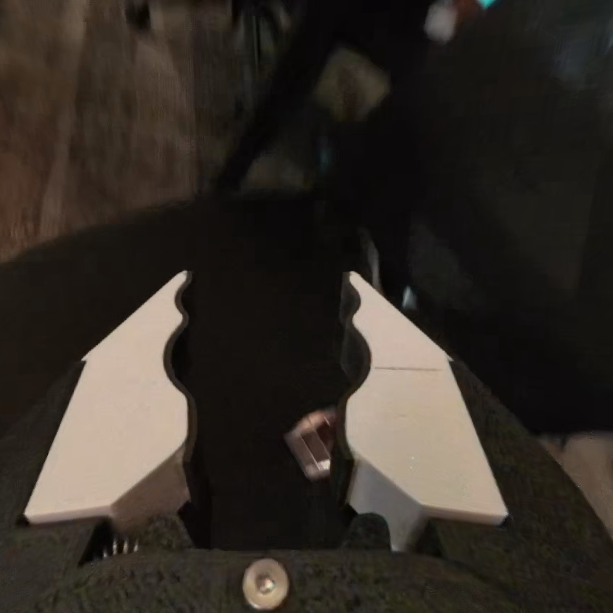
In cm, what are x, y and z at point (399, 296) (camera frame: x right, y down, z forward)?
(13.1, -1.5, 59.4)

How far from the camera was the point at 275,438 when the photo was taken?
0.334 meters

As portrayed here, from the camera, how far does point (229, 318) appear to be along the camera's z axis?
1.141 feet

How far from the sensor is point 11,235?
67.7cm

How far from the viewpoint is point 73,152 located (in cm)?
82.8

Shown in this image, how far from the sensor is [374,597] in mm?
50

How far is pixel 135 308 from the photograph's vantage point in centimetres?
29.2

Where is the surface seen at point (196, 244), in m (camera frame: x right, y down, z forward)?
(-0.102, -0.057, 0.348)

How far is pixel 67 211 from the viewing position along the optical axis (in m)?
0.766

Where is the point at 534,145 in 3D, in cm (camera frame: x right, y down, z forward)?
(22.4, -16.2, 42.0)

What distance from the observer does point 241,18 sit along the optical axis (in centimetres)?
122.8

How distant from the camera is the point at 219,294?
350 mm
